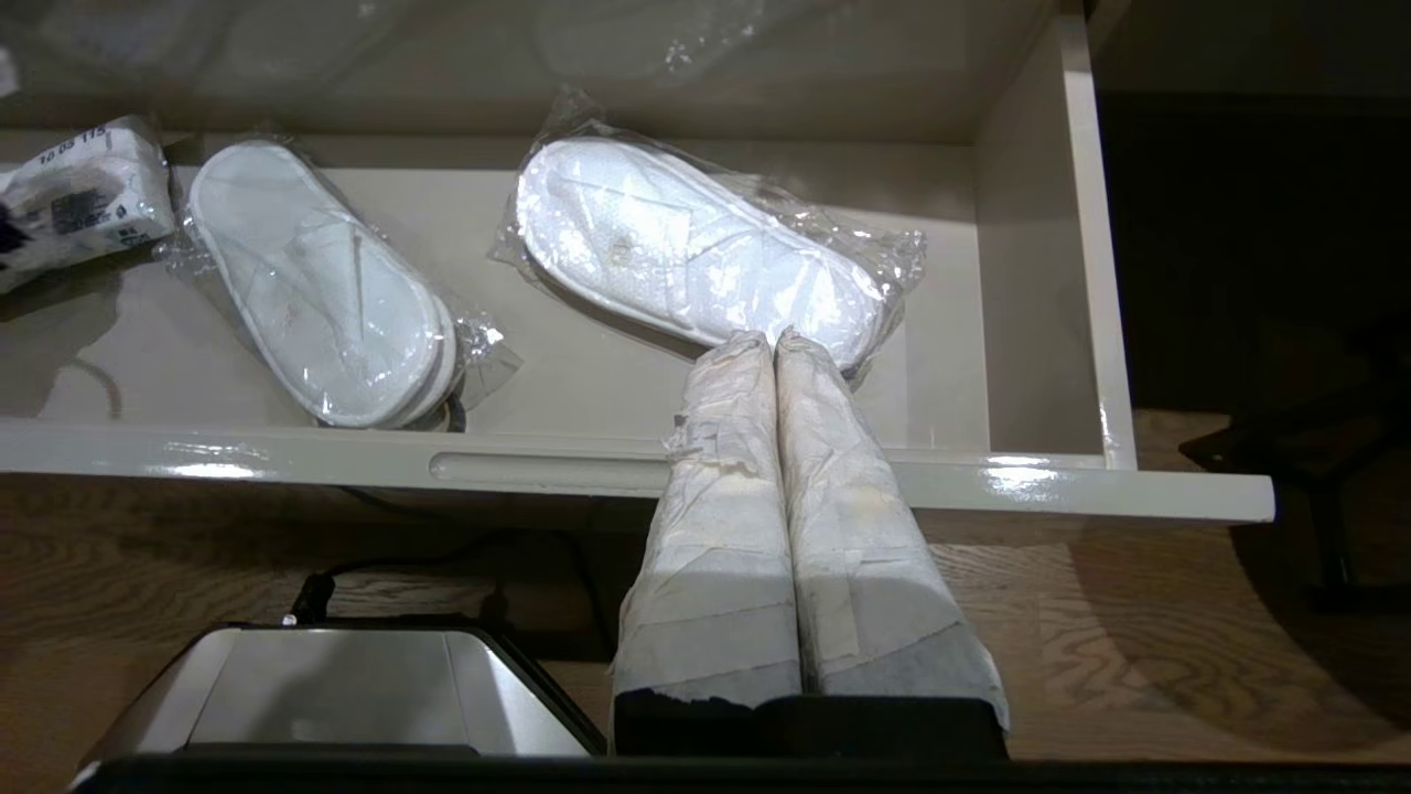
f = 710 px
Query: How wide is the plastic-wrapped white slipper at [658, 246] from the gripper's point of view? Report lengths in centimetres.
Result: 10.8 cm
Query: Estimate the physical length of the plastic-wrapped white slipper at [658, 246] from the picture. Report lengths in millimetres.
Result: 279 mm
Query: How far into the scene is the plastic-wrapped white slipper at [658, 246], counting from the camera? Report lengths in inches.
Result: 19.1 in
